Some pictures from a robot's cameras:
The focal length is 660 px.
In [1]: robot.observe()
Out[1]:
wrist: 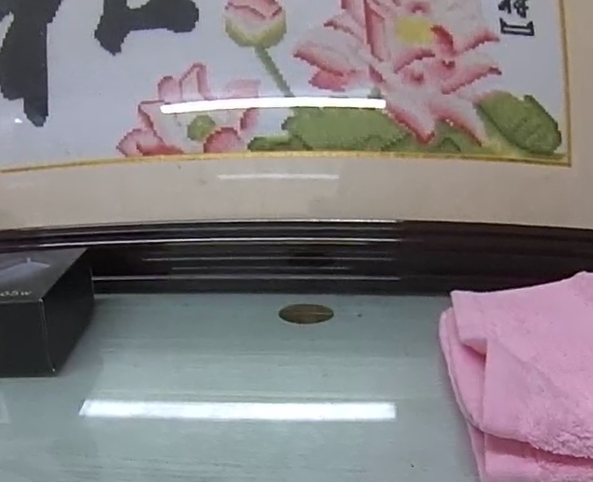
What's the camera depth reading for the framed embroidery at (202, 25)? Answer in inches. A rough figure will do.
18 inches
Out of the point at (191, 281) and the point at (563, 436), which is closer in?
The point at (563, 436)
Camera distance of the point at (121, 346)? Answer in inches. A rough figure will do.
15 inches
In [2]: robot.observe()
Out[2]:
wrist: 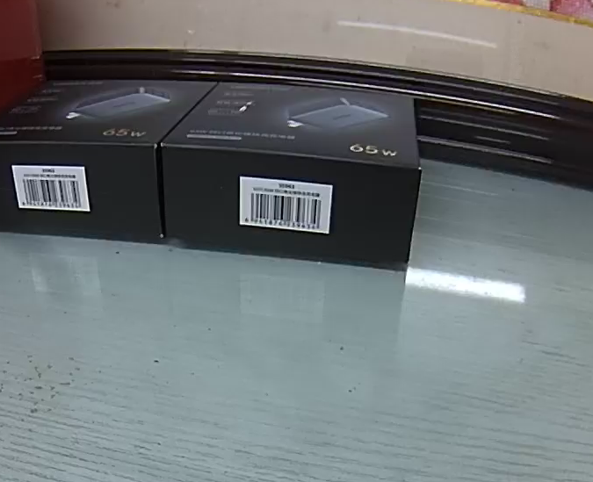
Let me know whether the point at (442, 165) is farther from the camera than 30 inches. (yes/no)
No
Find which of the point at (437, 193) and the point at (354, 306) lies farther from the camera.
The point at (437, 193)
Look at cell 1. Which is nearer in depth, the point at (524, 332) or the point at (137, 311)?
The point at (524, 332)
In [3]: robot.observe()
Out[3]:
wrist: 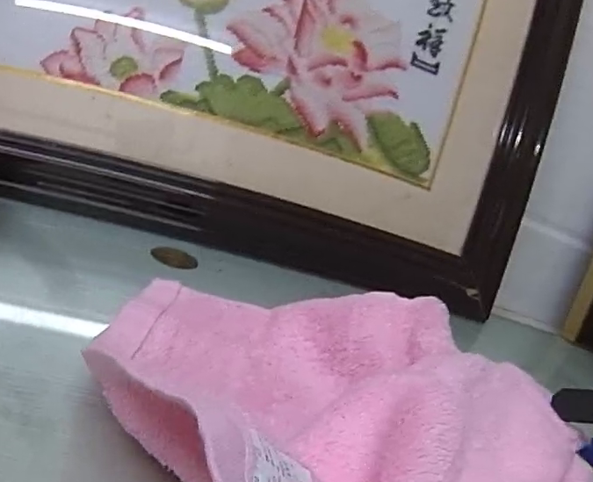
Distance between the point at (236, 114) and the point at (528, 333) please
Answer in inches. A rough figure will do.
14 inches
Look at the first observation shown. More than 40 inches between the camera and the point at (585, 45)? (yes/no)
No
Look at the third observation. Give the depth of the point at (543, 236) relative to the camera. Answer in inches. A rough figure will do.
26 inches
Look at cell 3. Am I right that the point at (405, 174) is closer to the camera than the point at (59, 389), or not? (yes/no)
No
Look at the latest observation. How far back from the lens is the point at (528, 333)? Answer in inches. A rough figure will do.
24 inches
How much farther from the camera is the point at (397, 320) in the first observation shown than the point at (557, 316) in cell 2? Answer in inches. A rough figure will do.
7 inches
